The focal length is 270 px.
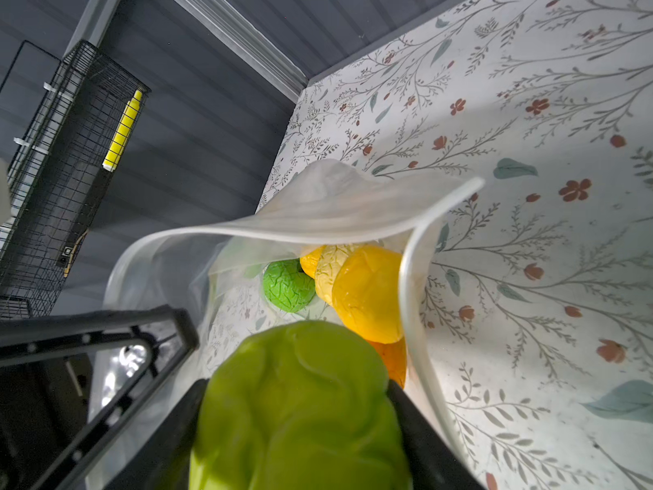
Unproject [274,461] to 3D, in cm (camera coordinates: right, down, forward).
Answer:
(-1.3, 4.7, 6.5)

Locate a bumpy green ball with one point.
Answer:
(285, 286)

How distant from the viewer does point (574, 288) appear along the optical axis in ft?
0.65

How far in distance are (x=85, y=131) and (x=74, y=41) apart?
130mm

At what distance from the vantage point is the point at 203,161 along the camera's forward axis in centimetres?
56.3

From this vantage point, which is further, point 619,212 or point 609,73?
point 609,73

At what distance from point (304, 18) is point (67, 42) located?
1.310ft

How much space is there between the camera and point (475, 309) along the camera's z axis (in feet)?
0.77

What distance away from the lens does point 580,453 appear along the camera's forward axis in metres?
0.17

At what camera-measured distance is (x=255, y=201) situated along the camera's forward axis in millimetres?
651

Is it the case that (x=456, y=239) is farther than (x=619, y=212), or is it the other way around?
(x=456, y=239)

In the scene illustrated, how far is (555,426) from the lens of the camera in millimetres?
184

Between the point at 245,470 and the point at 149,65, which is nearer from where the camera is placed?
the point at 245,470

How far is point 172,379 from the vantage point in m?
0.09

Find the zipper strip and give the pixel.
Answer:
(407,297)

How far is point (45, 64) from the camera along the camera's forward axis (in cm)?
37.6

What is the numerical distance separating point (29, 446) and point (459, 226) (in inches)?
11.58

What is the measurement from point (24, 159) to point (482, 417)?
639 mm

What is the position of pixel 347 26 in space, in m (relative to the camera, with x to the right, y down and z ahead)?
(0.035, -0.366, 0.490)
